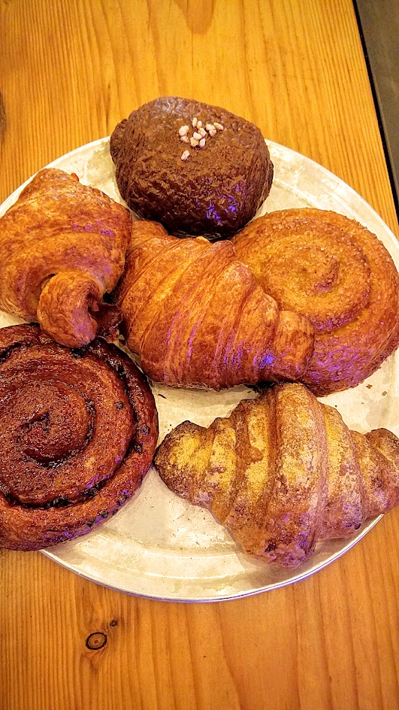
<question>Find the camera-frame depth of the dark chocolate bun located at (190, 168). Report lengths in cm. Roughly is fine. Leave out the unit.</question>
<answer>43</answer>
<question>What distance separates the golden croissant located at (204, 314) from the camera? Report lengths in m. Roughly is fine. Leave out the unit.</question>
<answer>0.40</answer>
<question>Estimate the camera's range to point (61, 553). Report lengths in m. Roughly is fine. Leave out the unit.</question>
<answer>0.43</answer>
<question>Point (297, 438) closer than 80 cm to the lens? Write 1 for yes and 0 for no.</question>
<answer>1</answer>
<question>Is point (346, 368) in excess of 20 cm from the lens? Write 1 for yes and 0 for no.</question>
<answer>1</answer>
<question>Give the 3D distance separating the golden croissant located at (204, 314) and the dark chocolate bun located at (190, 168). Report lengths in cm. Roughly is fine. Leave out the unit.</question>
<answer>10</answer>
